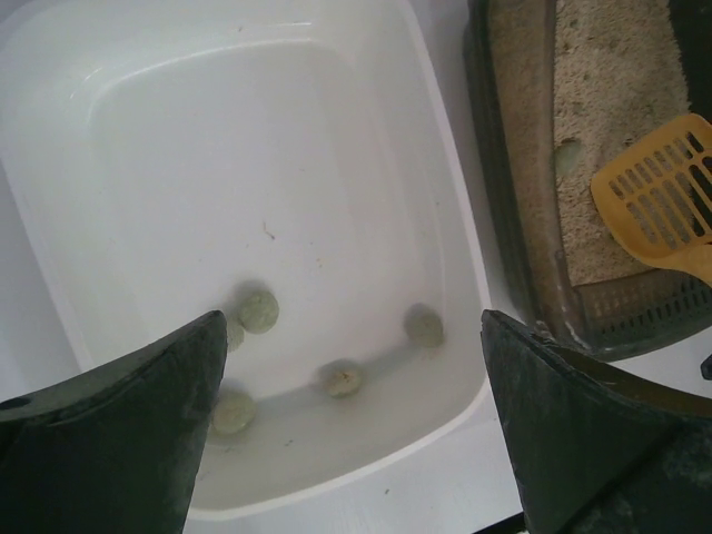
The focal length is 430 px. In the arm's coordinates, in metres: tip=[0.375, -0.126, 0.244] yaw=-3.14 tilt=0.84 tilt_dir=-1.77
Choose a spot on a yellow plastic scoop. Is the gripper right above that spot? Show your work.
Yellow plastic scoop: at (653, 191)
Where the gripper would land: (298, 274)
Error right in the image ≈ 0.315 m
Error up in the image ≈ 0.070 m
Image right, in the arm's axes = (cos(yaw), sin(yaw)) = (cos(-3.14), sin(-3.14)) = (-1.000, -0.002)
Image up, in the arm's axes = (-sin(yaw), cos(yaw)) = (0.002, -1.000)
Move = error right · image right + error up · image up = 0.315 · (-1.000, -0.002) + 0.070 · (0.002, -1.000) = (-0.315, -0.071) m
Goal = tip + move = (0.375, -0.126) + (-0.315, -0.071) = (0.060, -0.197) m
Distance to move = √((-0.315)² + (-0.071)²) = 0.323 m
Lined up (within 0.02 m)? 0.323 ≥ 0.02, so no
